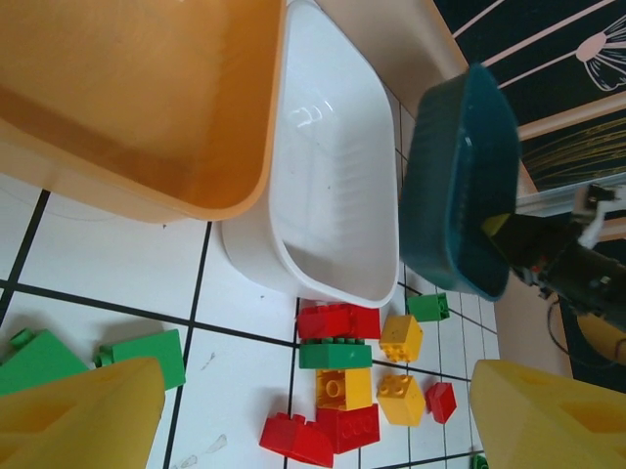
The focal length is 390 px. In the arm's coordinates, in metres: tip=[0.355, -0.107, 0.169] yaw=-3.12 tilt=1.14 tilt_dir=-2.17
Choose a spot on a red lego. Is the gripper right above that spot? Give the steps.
Red lego: pixel (296, 439)
Spot straight below the gripper: (60, 380)
Gap right in the picture ≈ 0.140 m
Gap up in the picture ≈ -0.035 m
Picture right, in the arm's axes = (cos(yaw), sin(yaw)) = (cos(-3.12), sin(-3.12)) = (-1.000, -0.022)
Picture up, in the arm's axes = (-sin(yaw), cos(yaw)) = (0.022, -1.000)
Move = gap right × picture right + gap up × picture up = 0.140 × (-1.000, -0.022) + (-0.035) × (0.022, -1.000) = (-0.141, 0.032) m
Target = tip + move = (0.355, -0.107) + (-0.141, 0.032) = (0.214, -0.075) m
Length of the move = √((-0.141)² + 0.032²) = 0.145 m
Lined up (within 0.02 m)? 0.145 ≥ 0.02, so no
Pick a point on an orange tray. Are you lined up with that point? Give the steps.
Orange tray: pixel (138, 105)
Spot straight below the gripper: (60, 380)
Gap right in the picture ≈ 0.007 m
Gap up in the picture ≈ 0.164 m
Picture right, in the arm's axes = (cos(yaw), sin(yaw)) = (cos(-3.12), sin(-3.12)) = (-1.000, -0.022)
Picture up, in the arm's axes = (-sin(yaw), cos(yaw)) = (0.022, -1.000)
Move = gap right × picture right + gap up × picture up = 0.007 × (-1.000, -0.022) + 0.164 × (0.022, -1.000) = (-0.003, -0.164) m
Target = tip + move = (0.355, -0.107) + (-0.003, -0.164) = (0.352, -0.271) m
Length of the move = √((-0.003)² + (-0.164)²) = 0.164 m
Lined up (within 0.02 m)? 0.164 ≥ 0.02, so no
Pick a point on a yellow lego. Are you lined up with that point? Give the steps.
Yellow lego: pixel (401, 398)
Spot straight below the gripper: (60, 380)
Gap right in the picture ≈ 0.296 m
Gap up in the picture ≈ -0.012 m
Picture right, in the arm's axes = (cos(yaw), sin(yaw)) = (cos(-3.12), sin(-3.12)) = (-1.000, -0.022)
Picture up, in the arm's axes = (-sin(yaw), cos(yaw)) = (0.022, -1.000)
Move = gap right × picture right + gap up × picture up = 0.296 × (-1.000, -0.022) + (-0.012) × (0.022, -1.000) = (-0.296, 0.005) m
Target = tip + move = (0.355, -0.107) + (-0.296, 0.005) = (0.059, -0.102) m
Length of the move = √((-0.296)² + 0.005²) = 0.296 m
Lined up (within 0.02 m)? 0.296 ≥ 0.02, so no
